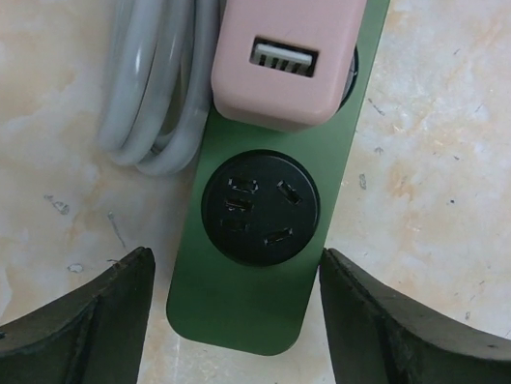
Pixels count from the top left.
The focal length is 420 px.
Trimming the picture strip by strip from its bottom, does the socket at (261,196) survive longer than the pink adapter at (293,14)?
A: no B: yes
A
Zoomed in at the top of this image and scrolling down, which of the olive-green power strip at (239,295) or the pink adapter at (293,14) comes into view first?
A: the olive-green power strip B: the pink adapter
B
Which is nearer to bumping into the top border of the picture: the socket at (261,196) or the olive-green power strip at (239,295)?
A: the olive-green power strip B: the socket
B
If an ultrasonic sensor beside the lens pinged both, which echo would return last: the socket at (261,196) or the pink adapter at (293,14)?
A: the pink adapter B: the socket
B
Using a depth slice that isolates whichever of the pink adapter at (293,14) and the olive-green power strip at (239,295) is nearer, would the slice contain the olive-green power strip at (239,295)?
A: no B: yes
A
